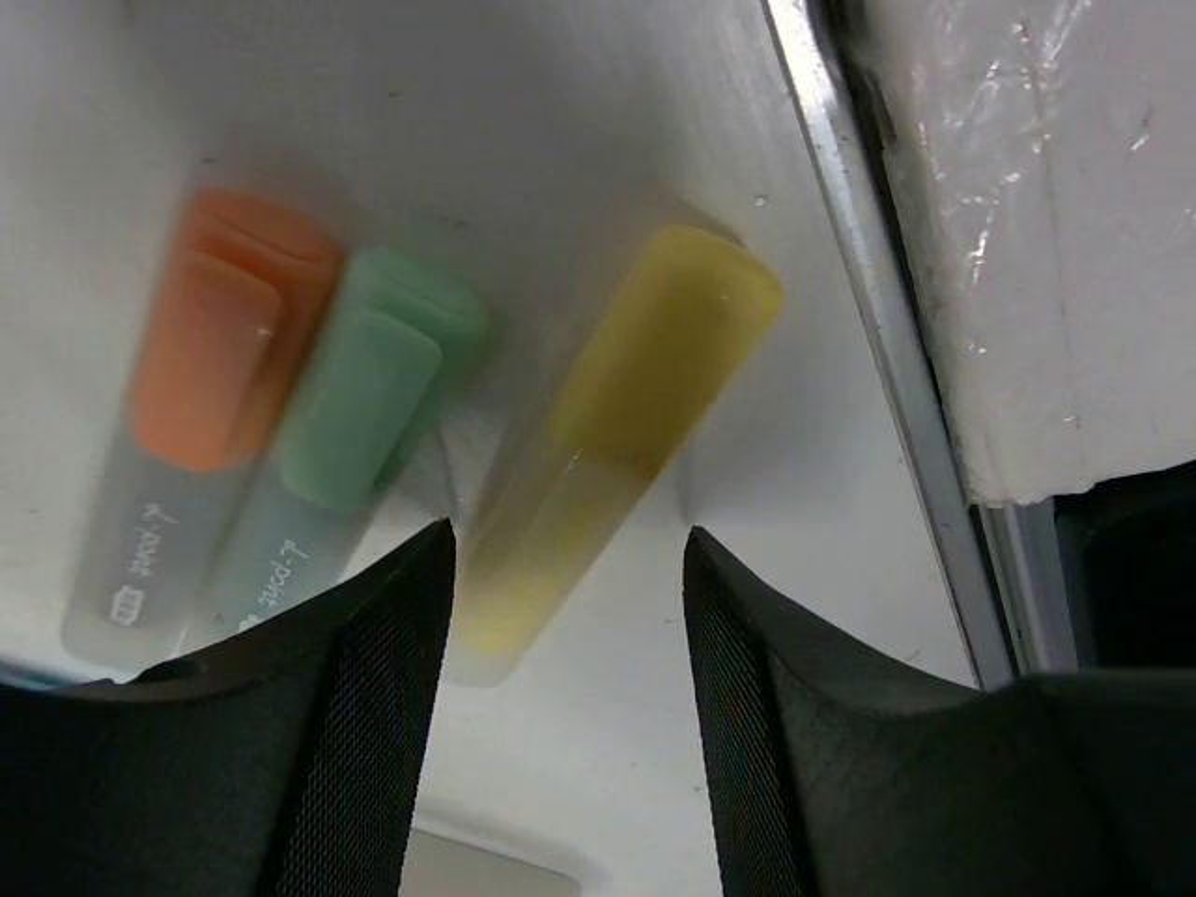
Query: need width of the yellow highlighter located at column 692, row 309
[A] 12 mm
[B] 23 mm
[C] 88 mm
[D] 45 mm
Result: B
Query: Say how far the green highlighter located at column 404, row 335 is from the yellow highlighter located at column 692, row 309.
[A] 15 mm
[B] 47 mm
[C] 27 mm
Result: B
